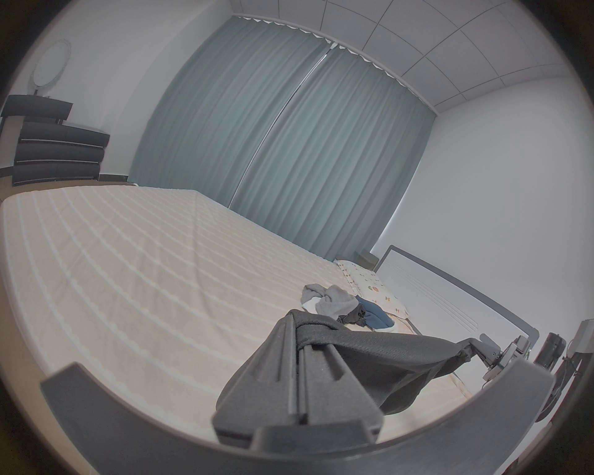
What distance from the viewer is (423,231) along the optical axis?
3.983 ft

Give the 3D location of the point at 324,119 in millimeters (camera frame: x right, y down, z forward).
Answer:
(304, -1250, 1453)

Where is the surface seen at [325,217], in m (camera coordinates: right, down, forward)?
(0.324, -0.221, 1.713)

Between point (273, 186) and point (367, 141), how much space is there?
1.16 meters

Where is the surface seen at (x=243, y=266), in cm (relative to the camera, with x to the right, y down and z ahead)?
(-21.3, 11.6, 62.9)

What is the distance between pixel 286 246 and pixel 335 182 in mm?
911

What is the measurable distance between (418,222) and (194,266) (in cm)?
174.4

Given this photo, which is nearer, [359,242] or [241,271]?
[241,271]

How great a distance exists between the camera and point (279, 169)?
61.67 inches

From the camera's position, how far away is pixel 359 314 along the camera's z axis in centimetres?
63.5

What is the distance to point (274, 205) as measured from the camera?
1654 mm

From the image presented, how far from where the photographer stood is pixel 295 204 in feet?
5.46

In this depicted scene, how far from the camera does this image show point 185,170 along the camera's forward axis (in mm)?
1491

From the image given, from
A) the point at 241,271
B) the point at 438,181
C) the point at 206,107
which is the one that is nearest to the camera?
the point at 241,271

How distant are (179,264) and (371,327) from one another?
2.699 feet

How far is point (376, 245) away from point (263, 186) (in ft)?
4.81

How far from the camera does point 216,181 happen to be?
1547 mm

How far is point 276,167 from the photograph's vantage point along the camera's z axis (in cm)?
156.0

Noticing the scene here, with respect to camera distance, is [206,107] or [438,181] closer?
[438,181]

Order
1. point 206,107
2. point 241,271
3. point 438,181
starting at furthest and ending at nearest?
point 206,107, point 438,181, point 241,271

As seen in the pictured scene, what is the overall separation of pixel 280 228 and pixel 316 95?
1.52 metres

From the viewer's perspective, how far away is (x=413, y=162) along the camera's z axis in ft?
5.22

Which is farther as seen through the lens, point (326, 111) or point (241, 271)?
point (326, 111)
